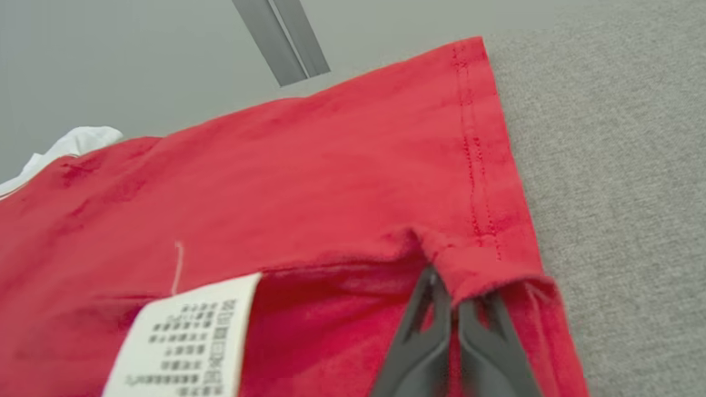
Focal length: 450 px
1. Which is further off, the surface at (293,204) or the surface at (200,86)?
The surface at (200,86)
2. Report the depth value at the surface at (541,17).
0.27 m
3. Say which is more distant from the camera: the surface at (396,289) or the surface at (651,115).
The surface at (651,115)
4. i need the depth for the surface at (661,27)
0.21 m
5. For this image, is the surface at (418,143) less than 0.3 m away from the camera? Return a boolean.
True
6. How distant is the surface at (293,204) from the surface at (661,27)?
0.21 m
